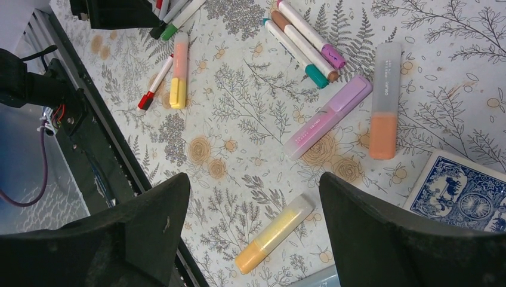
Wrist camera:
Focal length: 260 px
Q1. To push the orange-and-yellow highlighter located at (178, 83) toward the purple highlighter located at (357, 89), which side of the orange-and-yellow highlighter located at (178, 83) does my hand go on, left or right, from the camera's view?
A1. left

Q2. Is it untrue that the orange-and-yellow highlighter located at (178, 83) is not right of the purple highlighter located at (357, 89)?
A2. no

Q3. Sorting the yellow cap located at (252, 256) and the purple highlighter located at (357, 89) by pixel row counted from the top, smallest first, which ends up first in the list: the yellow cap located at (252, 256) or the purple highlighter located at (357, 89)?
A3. the purple highlighter

